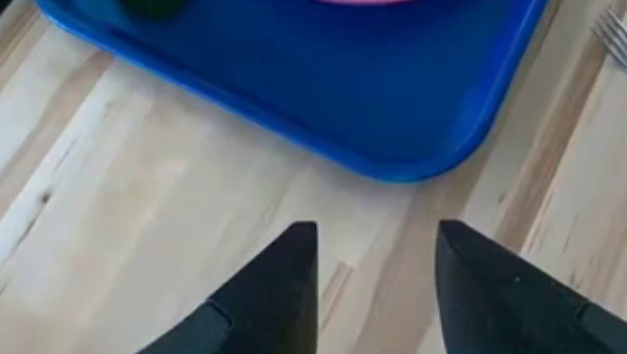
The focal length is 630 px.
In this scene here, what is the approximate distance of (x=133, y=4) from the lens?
44.0 centimetres

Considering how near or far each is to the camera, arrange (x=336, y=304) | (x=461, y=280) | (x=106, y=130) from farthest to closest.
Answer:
1. (x=106, y=130)
2. (x=336, y=304)
3. (x=461, y=280)

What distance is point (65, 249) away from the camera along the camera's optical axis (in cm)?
42.1

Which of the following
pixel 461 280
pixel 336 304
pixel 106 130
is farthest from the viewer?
pixel 106 130

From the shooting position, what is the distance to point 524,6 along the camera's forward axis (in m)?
0.446

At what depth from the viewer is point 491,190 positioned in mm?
424

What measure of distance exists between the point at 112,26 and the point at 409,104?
0.223 m

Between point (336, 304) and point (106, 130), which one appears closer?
point (336, 304)

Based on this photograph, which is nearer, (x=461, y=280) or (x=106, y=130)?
(x=461, y=280)

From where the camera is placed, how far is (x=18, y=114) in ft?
1.469

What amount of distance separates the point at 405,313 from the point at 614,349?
0.349m

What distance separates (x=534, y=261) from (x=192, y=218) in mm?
226

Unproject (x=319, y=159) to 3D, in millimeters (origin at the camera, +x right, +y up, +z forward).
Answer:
(4, 13, 434)

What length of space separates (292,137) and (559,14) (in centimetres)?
22.1

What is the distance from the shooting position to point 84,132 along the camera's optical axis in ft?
1.453

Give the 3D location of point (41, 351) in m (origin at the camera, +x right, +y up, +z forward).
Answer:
(-0.170, -0.108, 0.405)

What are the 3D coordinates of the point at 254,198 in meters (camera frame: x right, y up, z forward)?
(-0.039, -0.014, 0.427)

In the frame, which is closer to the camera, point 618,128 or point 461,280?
point 461,280

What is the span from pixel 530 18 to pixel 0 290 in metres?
0.399

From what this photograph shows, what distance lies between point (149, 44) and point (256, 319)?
1.370 ft

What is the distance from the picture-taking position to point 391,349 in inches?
15.75

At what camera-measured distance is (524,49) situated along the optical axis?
43.2 cm

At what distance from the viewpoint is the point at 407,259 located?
41.4cm
